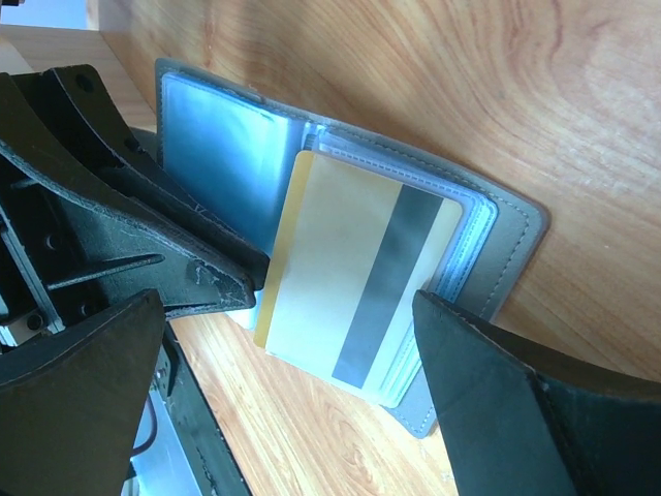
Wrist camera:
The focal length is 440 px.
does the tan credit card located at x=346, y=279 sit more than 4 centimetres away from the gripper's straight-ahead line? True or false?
false
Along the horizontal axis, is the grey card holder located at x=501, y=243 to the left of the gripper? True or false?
false
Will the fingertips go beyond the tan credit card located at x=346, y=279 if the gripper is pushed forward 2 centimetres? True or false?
true
